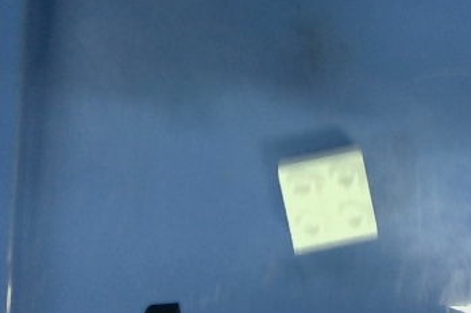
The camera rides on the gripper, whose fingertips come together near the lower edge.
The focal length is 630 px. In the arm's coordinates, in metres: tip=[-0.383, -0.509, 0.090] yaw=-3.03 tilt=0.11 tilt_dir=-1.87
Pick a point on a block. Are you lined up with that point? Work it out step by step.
Block: at (328, 198)
Going straight down, the gripper lands at: (354, 241)
Offset right in the picture ≈ -0.009 m
Offset up in the picture ≈ 0.016 m
Picture right, in the arm's axes = (cos(yaw), sin(yaw)) = (cos(-3.03), sin(-3.03)) = (-0.994, -0.111)
Picture up, in the arm's axes = (-sin(yaw), cos(yaw)) = (0.111, -0.994)
Move = offset right * picture right + offset up * picture up = -0.009 * (-0.994, -0.111) + 0.016 * (0.111, -0.994) = (0.011, -0.015) m
Goal = tip + move = (-0.383, -0.509) + (0.011, -0.015) = (-0.372, -0.524) m
Length of the move = sqrt(0.011^2 + (-0.015)^2) = 0.019 m
Lined up (within 0.02 m)? 0.019 < 0.02, so yes
